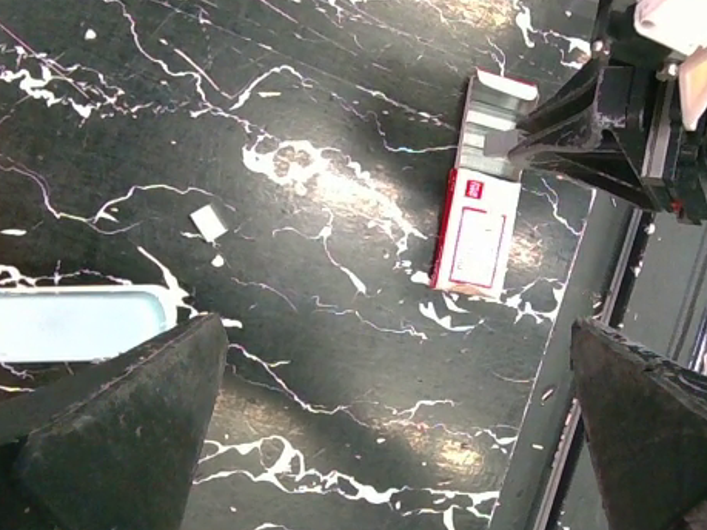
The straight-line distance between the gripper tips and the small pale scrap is 19.1 cm.
